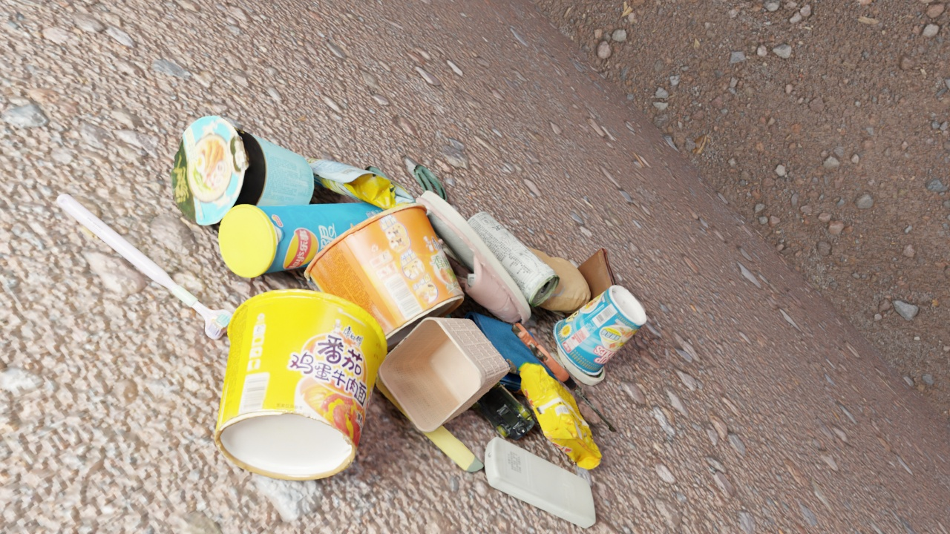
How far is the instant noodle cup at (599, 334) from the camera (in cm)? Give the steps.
Edge pixels: (626, 288), (566, 368)
Physical size parallel to the image plane ≈ 14.5 cm
Size in pixels = √((626 - 566)² + (368 - 288)²) = 100 px
Focal length ≈ 680 px
Distance from the camera = focal length × physical size / size in pixels = 680 × 14.5 / 100 = 98.6 cm
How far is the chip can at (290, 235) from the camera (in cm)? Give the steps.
Edge pixels: (225, 215), (379, 212)
Physical size parallel to the image plane ≈ 16.9 cm
Size in pixels = √((379 - 225)² + (215 - 212)²) = 154 px
Distance from the camera = focal length × physical size / size in pixels = 680 × 16.9 / 154 = 74.6 cm
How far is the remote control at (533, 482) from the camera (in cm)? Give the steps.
Edge pixels: (484, 456), (595, 509)
Physical size parallel to the image plane ≈ 13.7 cm
Size in pixels = √((595 - 484)² + (509 - 456)²) = 123 px
Distance from the camera = focal length × physical size / size in pixels = 680 × 13.7 / 123 = 75.7 cm
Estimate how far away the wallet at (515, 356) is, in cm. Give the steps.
Edge pixels: (466, 313), (555, 378)
Physical size parallel to the image plane ≈ 14.2 cm
Size in pixels = √((555 - 466)² + (378 - 313)²) = 110 px
Distance from the camera = focal length × physical size / size in pixels = 680 × 14.2 / 110 = 87.8 cm
